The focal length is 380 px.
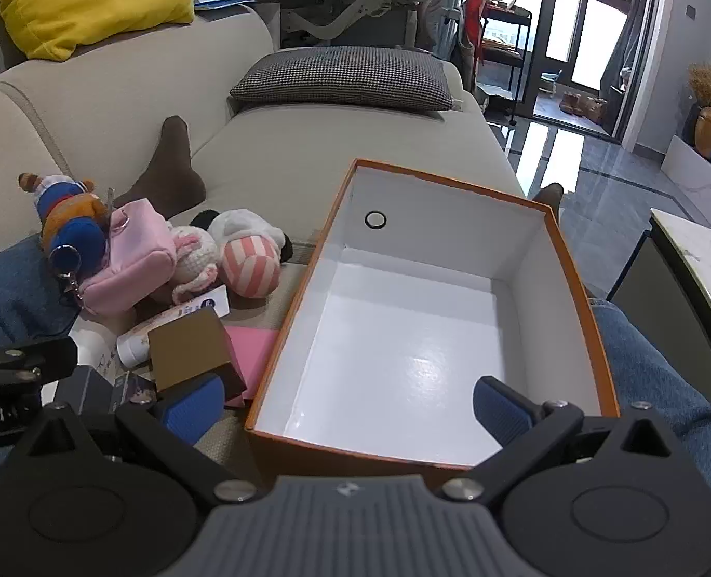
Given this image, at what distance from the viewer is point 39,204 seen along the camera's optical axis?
0.817 feet

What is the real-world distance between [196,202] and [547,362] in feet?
1.535

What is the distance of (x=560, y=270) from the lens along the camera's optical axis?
0.302 metres

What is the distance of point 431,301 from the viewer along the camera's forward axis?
1.274 feet

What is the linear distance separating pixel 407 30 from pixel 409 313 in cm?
130.4

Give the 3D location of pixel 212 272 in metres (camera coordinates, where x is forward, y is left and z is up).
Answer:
(0.315, 0.121, 0.013)

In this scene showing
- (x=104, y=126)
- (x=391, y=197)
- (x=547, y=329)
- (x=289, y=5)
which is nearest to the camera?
(x=547, y=329)

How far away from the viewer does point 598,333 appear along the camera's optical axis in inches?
9.04

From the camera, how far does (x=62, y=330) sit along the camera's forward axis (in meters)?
0.246

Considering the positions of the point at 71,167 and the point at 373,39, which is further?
the point at 373,39

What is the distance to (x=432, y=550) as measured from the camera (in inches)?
1.69

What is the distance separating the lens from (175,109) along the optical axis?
1.907 ft

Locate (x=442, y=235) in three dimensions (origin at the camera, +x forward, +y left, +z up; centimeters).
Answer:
(39.0, -8.9, 5.4)

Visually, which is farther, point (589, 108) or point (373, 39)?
point (589, 108)

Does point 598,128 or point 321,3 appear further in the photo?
point 598,128

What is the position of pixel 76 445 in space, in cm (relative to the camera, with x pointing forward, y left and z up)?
(5.8, 5.6, -3.2)

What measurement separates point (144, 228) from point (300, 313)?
5.87 inches

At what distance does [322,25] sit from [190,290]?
1.286 meters

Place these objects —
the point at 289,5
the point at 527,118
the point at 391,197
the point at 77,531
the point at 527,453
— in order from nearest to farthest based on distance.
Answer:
the point at 77,531 < the point at 527,453 < the point at 391,197 < the point at 289,5 < the point at 527,118

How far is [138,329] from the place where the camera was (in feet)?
0.955

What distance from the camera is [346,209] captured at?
357 mm

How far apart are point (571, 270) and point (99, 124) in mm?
591

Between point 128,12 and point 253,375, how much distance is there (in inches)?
23.67
